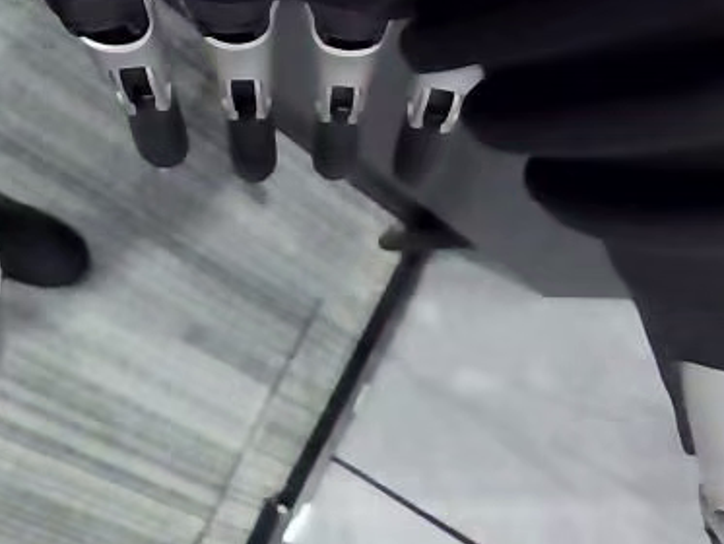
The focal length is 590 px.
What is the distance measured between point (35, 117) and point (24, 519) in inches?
15.08

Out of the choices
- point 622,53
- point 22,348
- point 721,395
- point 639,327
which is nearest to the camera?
point 622,53

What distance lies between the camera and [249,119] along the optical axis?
15.5cm

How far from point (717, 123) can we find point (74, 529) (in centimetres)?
64.0

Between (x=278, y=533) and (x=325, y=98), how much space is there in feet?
1.90

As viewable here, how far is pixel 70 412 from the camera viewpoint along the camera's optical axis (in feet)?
1.79

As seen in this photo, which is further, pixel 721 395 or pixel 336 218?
pixel 336 218

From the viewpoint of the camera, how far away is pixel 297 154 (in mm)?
668

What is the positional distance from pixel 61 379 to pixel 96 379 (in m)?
0.03

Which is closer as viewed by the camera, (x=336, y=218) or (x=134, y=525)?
(x=134, y=525)

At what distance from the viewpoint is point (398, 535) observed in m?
0.49

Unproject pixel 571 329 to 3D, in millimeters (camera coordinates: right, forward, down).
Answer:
(165, 476, 46)

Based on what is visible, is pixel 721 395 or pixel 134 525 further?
pixel 134 525

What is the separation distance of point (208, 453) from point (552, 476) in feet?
1.20

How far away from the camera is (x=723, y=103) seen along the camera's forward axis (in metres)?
0.06

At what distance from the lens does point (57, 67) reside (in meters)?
0.54

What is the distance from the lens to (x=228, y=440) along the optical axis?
62.9cm

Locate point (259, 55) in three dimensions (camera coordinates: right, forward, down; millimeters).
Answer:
(-24, 135, -50)

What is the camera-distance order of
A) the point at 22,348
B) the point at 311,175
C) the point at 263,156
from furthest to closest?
the point at 311,175
the point at 22,348
the point at 263,156

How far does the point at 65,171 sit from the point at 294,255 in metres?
0.26

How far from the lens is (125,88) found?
131mm

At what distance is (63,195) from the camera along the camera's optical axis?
54.2cm

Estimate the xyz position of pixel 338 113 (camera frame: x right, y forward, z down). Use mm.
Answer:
(-7, 163, -44)
